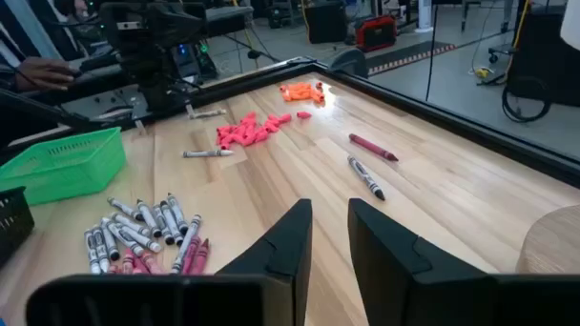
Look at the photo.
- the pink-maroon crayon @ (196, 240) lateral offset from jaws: left: 120 millimetres
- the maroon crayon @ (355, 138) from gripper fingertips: 336 millimetres
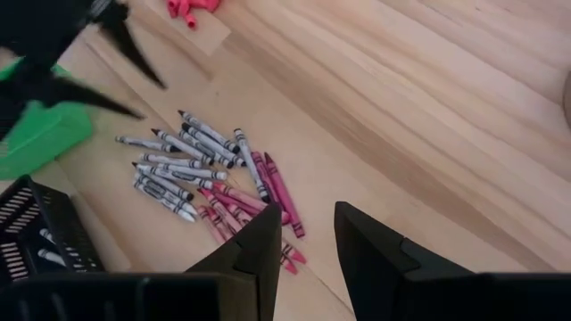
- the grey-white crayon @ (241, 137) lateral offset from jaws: left: 56 millimetres
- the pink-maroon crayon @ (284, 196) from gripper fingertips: 177 millimetres
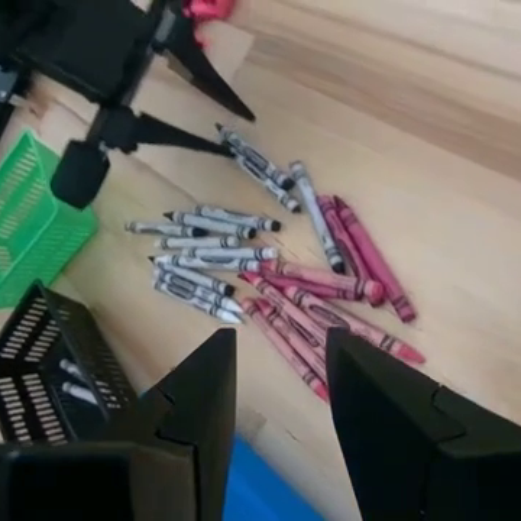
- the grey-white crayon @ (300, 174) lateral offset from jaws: right: 30 millimetres
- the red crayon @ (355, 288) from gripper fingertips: 176 millimetres
